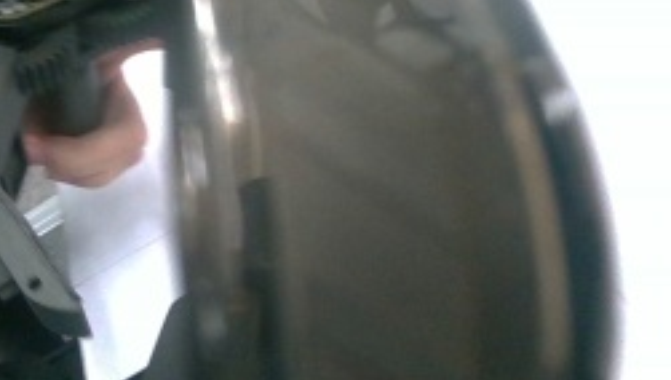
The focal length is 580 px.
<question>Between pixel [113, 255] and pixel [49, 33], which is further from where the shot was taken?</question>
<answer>Pixel [113, 255].</answer>
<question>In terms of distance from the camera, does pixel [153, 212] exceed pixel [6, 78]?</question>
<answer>Yes.</answer>
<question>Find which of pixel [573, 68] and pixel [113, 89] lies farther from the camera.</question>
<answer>Pixel [573, 68].</answer>
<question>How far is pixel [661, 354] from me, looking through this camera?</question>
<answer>197 millimeters.</answer>
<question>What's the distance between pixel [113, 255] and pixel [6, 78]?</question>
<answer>155 millimeters.</answer>
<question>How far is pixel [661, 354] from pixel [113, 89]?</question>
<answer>201 millimeters.</answer>
